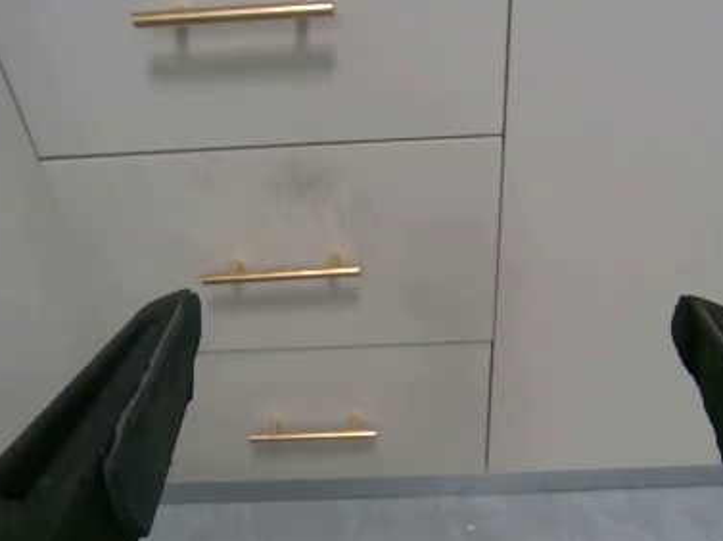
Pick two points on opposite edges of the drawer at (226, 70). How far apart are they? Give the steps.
True size ≈ 41.3 cm
Opposite edges: (6, 70), (503, 70)
Size in pixels = 503 - 6 = 497 px
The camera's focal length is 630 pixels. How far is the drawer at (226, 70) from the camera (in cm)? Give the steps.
Distance = focal length · true size / size in pixels = 630 · 41.3 / 497 = 52.4 cm
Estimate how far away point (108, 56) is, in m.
0.512
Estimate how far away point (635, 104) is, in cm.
54.1
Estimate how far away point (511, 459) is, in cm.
85.9
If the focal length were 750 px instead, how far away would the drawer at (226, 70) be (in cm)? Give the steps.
Distance = focal length · true size / size in pixels = 750 · 41.3 / 497 = 62.3 cm
